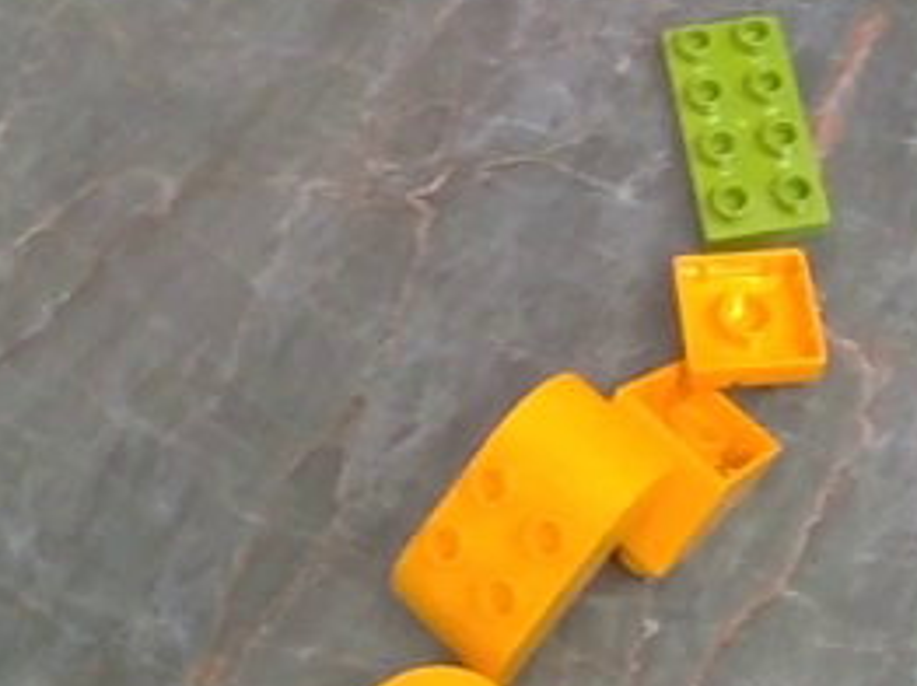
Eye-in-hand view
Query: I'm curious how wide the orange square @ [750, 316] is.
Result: I'd put it at 32 millimetres.
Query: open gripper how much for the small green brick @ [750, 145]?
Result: Something like 32 millimetres.
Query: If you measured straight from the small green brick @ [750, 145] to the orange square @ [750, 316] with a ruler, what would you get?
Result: Close to 47 millimetres.
